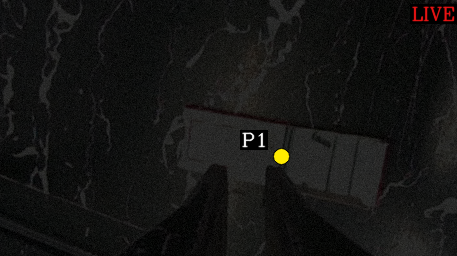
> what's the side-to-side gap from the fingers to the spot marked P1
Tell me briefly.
1.9 centimetres right, more or less.
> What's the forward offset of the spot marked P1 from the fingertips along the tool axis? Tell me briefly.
10.1 centimetres forward.
